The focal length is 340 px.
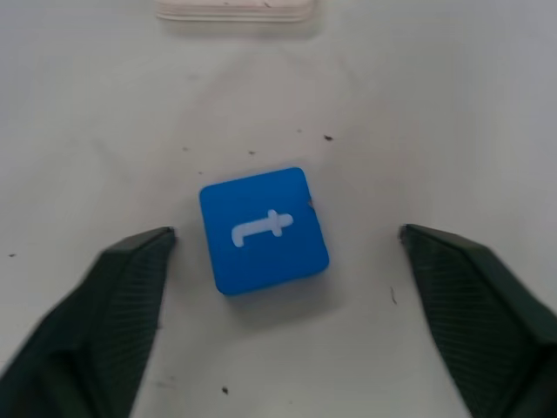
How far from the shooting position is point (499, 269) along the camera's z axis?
6.9 centimetres

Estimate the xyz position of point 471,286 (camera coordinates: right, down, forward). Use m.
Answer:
(0.040, 0.016, 0.069)

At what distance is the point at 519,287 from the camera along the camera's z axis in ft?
0.212

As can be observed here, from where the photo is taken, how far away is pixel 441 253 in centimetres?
8.1

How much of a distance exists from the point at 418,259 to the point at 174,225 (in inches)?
3.04

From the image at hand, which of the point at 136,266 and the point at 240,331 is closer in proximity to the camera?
the point at 136,266

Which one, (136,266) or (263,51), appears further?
(263,51)

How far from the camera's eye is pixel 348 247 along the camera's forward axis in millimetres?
113

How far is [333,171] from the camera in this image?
0.123 metres

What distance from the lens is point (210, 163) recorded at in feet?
0.410

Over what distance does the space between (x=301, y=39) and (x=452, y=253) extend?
0.107 metres

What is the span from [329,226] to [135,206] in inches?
2.64

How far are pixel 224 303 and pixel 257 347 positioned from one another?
1.7 cm

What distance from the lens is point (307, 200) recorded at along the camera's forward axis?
4.18 inches

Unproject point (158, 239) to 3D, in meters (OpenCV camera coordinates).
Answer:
(-0.031, 0.008, 0.092)

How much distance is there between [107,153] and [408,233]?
0.108 m

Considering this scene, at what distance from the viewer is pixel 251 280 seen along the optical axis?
0.098 meters

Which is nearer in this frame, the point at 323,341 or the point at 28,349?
the point at 28,349

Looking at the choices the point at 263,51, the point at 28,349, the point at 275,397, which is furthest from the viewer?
the point at 263,51

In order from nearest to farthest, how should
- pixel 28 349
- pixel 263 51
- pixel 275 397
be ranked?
pixel 28 349, pixel 275 397, pixel 263 51

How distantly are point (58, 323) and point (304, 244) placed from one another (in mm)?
63

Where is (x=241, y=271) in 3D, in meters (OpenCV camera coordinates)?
(-0.009, 0.018, 0.099)

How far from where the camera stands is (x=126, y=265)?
0.232 feet
